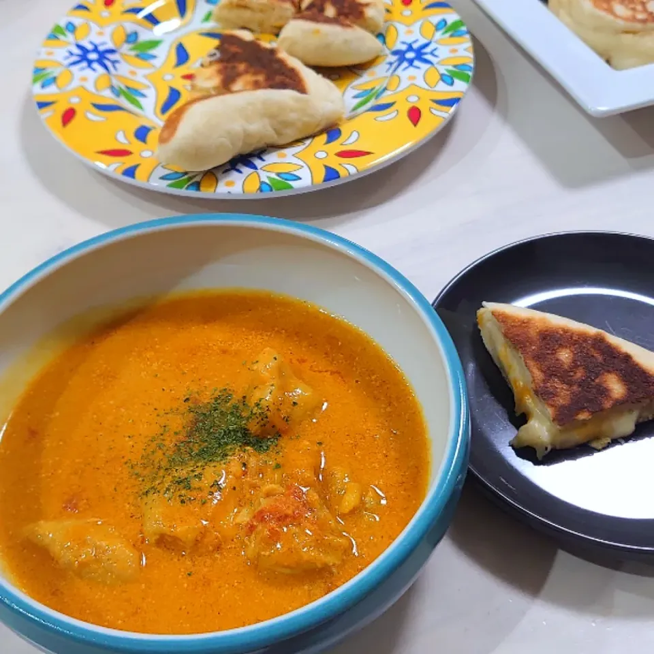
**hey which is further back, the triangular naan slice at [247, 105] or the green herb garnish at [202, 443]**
the triangular naan slice

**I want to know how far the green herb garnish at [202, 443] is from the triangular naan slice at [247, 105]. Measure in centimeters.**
19.7 cm

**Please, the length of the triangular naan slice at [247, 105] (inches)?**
3.4 in

